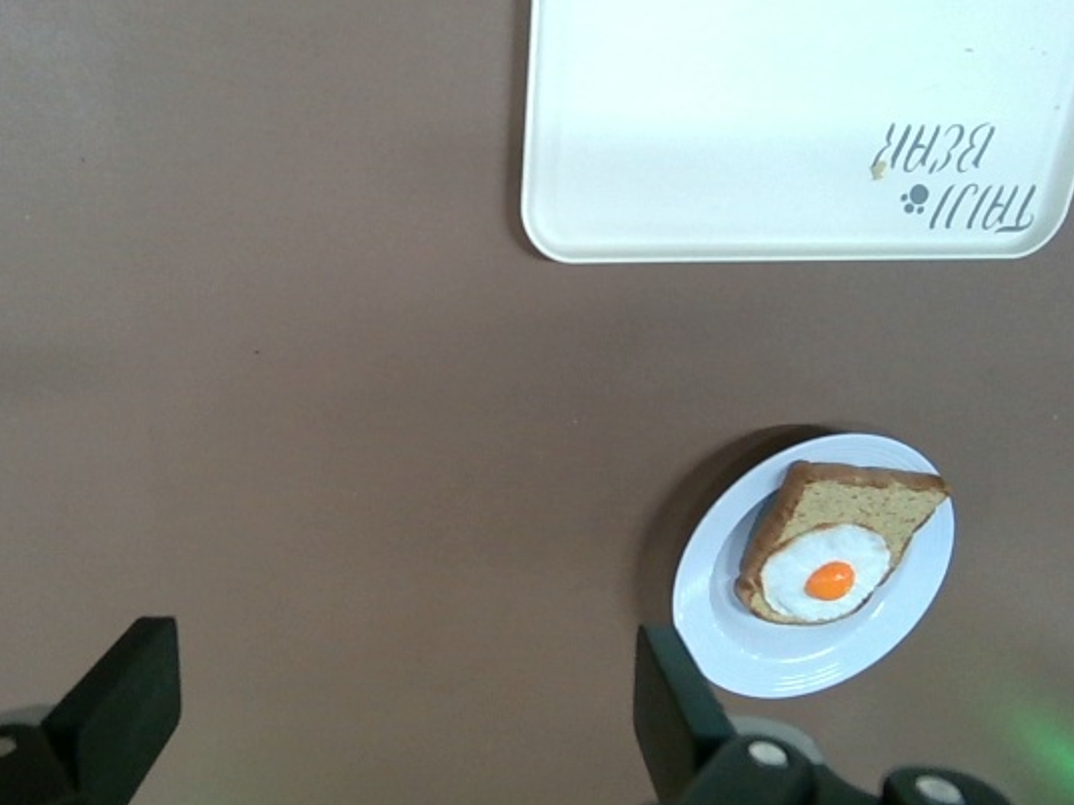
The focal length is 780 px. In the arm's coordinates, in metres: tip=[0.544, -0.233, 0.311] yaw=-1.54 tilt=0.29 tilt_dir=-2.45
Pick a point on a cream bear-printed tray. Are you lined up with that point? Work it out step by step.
Cream bear-printed tray: pixel (792, 73)
Spot straight below the gripper: (341, 317)
Gap right in the image ≈ 0.273 m
Gap up in the image ≈ 0.134 m
Image right, in the arm's axes = (cos(yaw), sin(yaw)) = (cos(-1.54), sin(-1.54)) = (0.031, -1.000)
Image up, in the arm's axes = (-sin(yaw), cos(yaw)) = (1.000, 0.031)
Move = gap right * image right + gap up * image up = 0.273 * (0.031, -1.000) + 0.134 * (1.000, 0.031) = (0.142, -0.269) m
New position = tip + move = (0.544, -0.233) + (0.142, -0.269) = (0.686, -0.502) m
Distance to move = sqrt(0.142^2 + (-0.269)^2) = 0.304 m
Lined up (within 0.02 m)? 0.304 >= 0.02, so no
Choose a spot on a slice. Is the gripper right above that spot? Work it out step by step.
Slice: pixel (826, 503)
Spot straight below the gripper: (341, 317)
Gap right in the image ≈ 0.310 m
Gap up in the image ≈ -0.138 m
Image right, in the arm's axes = (cos(yaw), sin(yaw)) = (cos(-1.54), sin(-1.54)) = (0.031, -1.000)
Image up, in the arm's axes = (-sin(yaw), cos(yaw)) = (1.000, 0.031)
Move = gap right * image right + gap up * image up = 0.310 * (0.031, -1.000) + (-0.138) * (1.000, 0.031) = (-0.128, -0.314) m
New position = tip + move = (0.544, -0.233) + (-0.128, -0.314) = (0.416, -0.547) m
Distance to move = sqrt((-0.128)^2 + (-0.314)^2) = 0.339 m
Lined up (within 0.02 m)? 0.339 >= 0.02, so no
